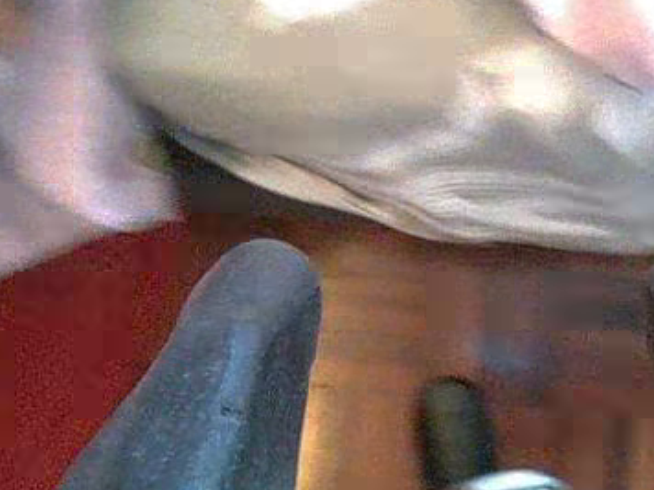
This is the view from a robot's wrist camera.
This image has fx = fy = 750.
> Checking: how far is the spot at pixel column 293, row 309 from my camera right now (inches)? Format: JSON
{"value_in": 3.4}
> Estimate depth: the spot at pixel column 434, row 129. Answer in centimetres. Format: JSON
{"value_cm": 29.9}
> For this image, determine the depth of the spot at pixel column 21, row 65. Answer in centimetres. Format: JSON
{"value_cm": 24.6}
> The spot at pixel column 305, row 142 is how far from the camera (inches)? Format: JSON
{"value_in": 13.1}
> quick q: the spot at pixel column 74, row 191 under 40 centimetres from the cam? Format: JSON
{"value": true}
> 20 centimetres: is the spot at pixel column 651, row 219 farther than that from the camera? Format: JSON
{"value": true}
